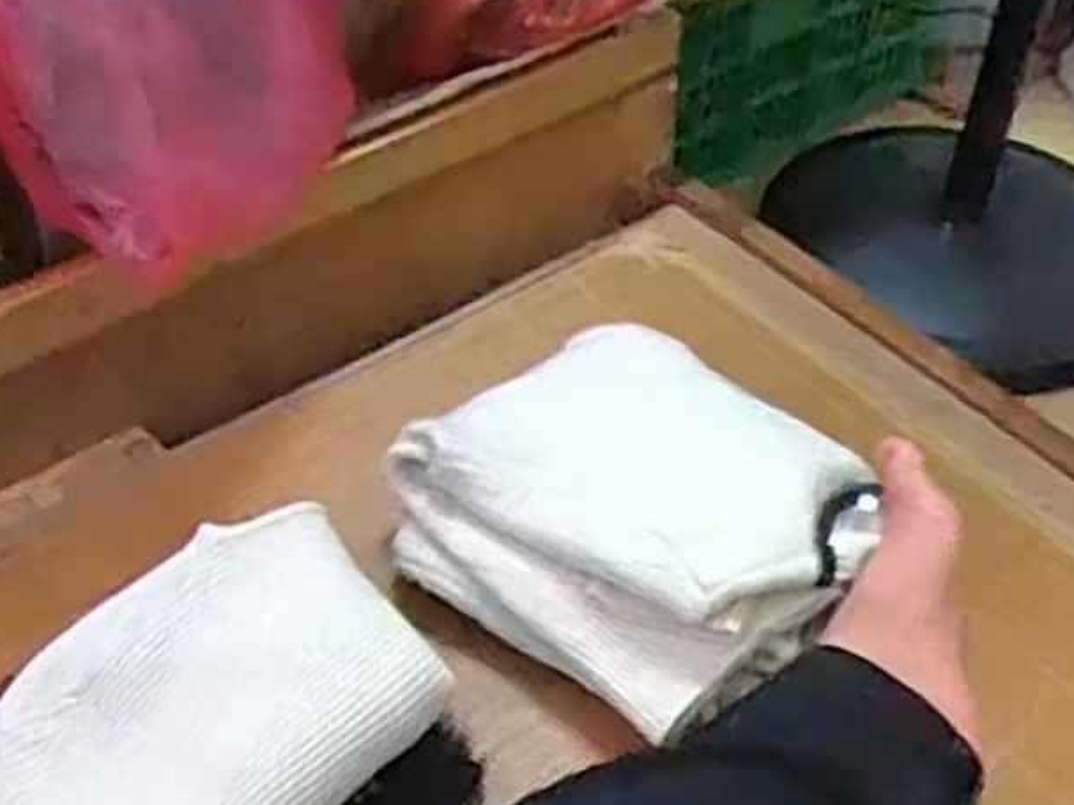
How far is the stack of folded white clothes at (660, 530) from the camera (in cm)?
81.7
